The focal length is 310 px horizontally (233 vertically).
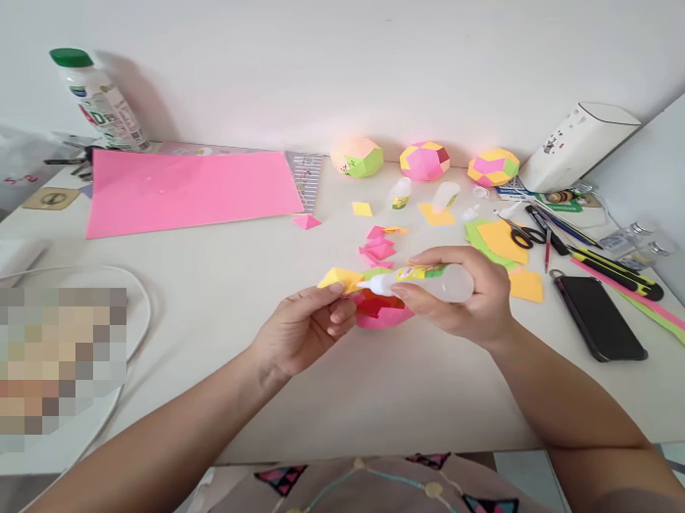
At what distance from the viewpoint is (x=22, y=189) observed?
2.125 ft

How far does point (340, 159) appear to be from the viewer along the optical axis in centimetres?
53.3

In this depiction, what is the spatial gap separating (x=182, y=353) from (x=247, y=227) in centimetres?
23.0

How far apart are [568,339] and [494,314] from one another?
0.288 metres

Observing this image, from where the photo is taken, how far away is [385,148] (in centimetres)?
59.2

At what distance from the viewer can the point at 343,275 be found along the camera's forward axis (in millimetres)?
302

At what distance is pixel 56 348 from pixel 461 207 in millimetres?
590

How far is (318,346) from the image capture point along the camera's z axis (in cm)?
31.5

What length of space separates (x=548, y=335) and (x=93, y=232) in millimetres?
660

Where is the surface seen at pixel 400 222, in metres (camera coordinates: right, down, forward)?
(0.099, -0.077, 0.513)

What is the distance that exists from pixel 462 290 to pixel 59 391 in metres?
0.444

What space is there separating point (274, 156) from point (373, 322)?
0.457 m

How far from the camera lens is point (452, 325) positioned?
218 millimetres

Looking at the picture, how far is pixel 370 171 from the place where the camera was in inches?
21.38

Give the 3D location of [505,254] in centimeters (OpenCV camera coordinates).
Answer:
(26.4, -0.3, 48.7)

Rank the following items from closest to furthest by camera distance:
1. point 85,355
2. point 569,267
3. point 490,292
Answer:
point 490,292
point 85,355
point 569,267

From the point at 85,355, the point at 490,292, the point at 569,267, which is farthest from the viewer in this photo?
the point at 569,267

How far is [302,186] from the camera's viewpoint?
1.806 ft

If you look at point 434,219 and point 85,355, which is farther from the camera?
point 434,219

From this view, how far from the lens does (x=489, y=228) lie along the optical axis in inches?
20.48

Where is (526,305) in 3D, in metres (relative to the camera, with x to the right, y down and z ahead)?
(0.264, 0.093, 0.439)

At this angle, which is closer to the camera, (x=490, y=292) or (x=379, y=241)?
(x=490, y=292)
